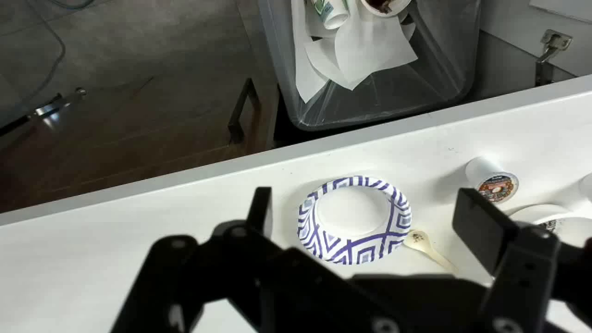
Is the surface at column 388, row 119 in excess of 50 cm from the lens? yes
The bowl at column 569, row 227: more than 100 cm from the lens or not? no
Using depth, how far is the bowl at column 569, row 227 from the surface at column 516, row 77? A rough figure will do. 27 cm
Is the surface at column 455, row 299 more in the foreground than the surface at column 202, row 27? yes
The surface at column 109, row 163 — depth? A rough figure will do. 68 cm
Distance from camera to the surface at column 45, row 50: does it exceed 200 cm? no
